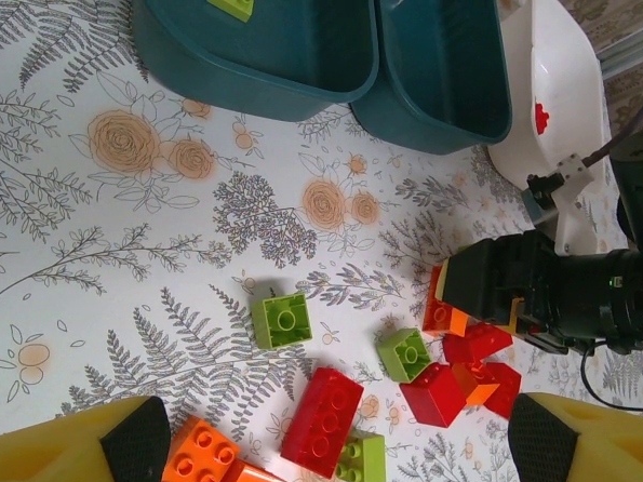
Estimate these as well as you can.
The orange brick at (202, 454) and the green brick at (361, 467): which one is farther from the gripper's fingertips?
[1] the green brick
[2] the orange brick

1

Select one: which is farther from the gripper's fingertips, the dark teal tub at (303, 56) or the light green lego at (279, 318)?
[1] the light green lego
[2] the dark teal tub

2

